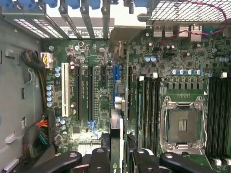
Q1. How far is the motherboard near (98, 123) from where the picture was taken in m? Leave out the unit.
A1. 0.269

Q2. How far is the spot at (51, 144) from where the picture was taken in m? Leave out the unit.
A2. 0.244

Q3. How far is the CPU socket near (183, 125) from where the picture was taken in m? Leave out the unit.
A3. 0.278

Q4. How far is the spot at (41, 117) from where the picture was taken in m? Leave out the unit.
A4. 0.253

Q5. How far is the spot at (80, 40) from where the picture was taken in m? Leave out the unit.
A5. 0.260

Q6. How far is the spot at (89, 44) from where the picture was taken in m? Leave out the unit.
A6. 0.262

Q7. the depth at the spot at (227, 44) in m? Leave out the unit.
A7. 0.276

